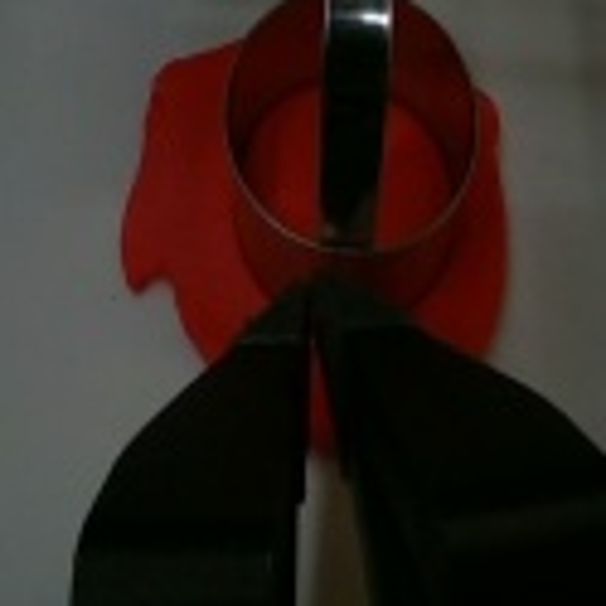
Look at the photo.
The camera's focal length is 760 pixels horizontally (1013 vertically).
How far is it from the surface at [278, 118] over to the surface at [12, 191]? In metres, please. 0.065 meters
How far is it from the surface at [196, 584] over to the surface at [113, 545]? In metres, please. 0.008 meters
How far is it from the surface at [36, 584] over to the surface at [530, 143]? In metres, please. 0.129 meters
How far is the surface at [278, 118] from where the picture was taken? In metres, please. 0.172 meters
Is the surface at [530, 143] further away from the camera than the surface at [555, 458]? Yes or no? Yes
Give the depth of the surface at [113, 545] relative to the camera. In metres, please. 0.074 meters
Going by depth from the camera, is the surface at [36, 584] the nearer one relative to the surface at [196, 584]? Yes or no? No
